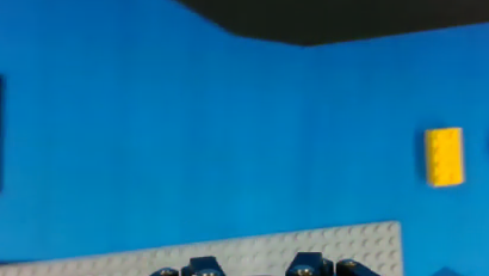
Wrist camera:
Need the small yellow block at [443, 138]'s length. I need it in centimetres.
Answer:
close to 3.3 centimetres
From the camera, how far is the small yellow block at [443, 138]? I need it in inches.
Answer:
12.3 inches or so.
